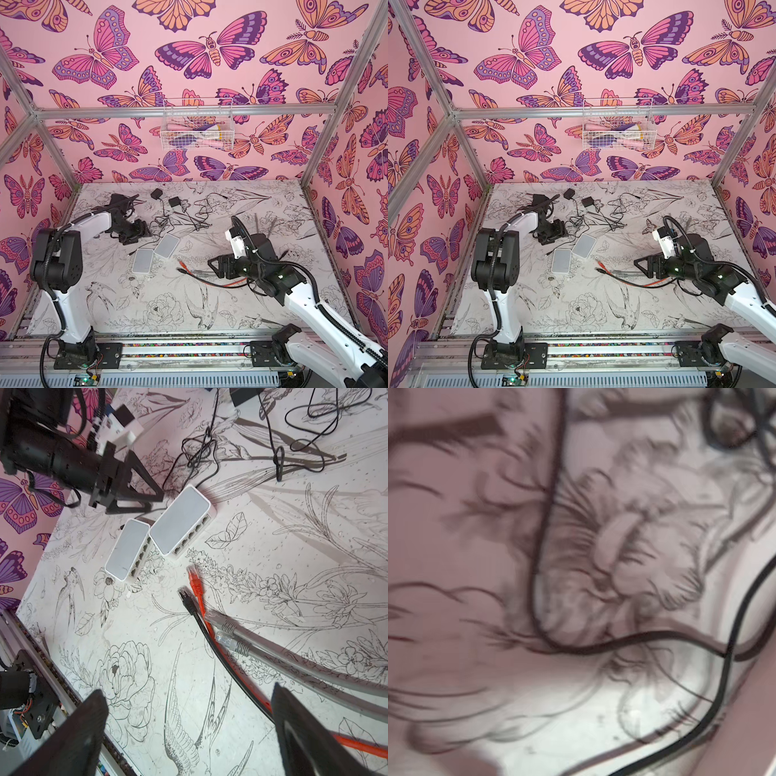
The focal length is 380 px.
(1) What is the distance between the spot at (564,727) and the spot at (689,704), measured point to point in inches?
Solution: Just about 1.5 inches.
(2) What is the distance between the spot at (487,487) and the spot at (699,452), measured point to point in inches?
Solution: Just about 2.0 inches.
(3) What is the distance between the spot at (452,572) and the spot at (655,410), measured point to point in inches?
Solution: Just about 2.1 inches.
